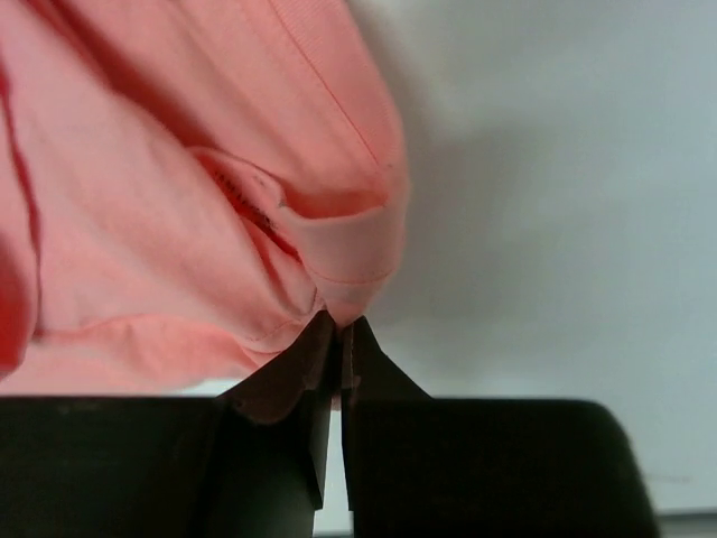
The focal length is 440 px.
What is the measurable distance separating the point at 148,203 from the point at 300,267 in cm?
5.0

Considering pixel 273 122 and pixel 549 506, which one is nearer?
pixel 549 506

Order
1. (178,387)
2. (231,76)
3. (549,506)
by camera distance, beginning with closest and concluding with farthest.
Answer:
(549,506) < (231,76) < (178,387)

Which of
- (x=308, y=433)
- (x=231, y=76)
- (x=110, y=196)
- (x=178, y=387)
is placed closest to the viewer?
(x=308, y=433)

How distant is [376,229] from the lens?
131 mm

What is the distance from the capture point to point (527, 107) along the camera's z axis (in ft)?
0.422

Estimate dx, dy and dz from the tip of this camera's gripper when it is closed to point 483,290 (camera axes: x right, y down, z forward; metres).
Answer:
(0.055, -0.011, 0.021)

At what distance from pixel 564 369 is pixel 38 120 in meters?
0.212

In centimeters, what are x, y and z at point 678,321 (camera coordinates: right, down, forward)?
(12.7, 1.8, 17.3)

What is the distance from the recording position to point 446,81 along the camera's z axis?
0.413 ft

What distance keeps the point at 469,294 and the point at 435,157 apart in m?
0.058

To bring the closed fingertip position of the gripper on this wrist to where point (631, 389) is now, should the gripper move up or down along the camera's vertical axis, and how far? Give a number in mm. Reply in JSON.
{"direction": "down", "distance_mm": 35}

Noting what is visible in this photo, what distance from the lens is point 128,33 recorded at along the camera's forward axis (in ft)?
0.354

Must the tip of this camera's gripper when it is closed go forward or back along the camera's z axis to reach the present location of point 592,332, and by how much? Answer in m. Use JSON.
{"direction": "forward", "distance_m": 0.030}

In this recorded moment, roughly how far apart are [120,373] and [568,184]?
0.189 meters

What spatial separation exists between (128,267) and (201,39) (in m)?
0.079

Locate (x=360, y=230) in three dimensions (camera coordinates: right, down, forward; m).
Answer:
(0.000, -0.013, 0.130)

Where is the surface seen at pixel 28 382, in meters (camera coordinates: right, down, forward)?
(-0.151, 0.049, 0.198)

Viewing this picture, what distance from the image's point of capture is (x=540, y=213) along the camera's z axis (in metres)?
0.149

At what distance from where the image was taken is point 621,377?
0.638 feet

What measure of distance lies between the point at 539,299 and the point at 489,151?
0.066 meters

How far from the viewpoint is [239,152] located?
0.405ft

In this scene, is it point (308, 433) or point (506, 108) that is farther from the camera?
point (506, 108)

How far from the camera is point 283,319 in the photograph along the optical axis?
152 mm

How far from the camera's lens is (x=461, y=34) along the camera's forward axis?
11.8 centimetres

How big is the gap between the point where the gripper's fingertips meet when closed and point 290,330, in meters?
0.019

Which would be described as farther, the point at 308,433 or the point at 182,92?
the point at 182,92
